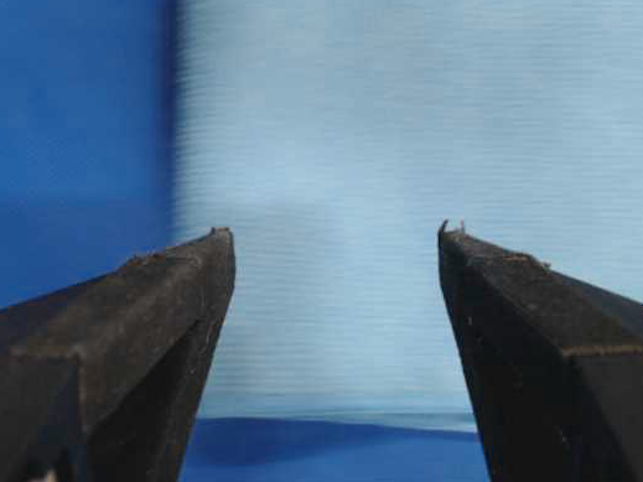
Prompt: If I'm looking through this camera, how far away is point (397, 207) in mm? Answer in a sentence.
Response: It's roughly 203 mm from the lens.

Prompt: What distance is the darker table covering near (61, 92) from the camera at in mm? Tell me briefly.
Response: About 213 mm.

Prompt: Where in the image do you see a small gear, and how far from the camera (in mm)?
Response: I can't spot any small gear.

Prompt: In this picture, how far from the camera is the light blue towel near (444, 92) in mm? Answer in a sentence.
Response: The depth is 207 mm.

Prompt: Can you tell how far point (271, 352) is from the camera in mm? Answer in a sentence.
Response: Its depth is about 199 mm.

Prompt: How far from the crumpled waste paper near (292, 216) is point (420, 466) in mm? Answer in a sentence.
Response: I'd need a view that shows the crumpled waste paper, and this one doesn't.

